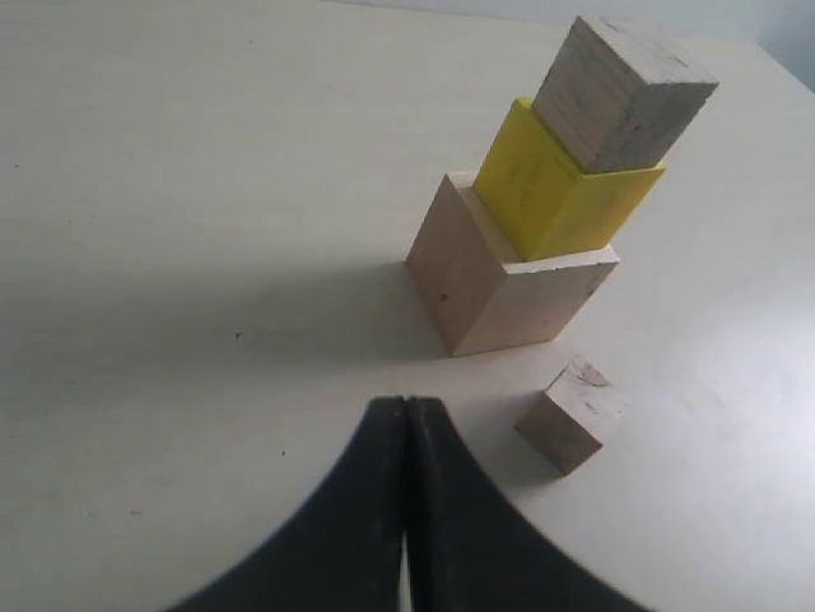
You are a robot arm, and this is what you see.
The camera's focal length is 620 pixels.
Question: Calling sorted(objects, key=lambda o: o.y) on pixel coordinates with y pointing down, which is last, the small pale wood cube @ column 576, row 417 or the yellow cube @ column 553, row 209?
Answer: the small pale wood cube

Question: Compared with the small pale wood cube @ column 576, row 417, does the large pale wood cube @ column 490, row 300 have more room between it and the photo's bottom edge?
Answer: yes

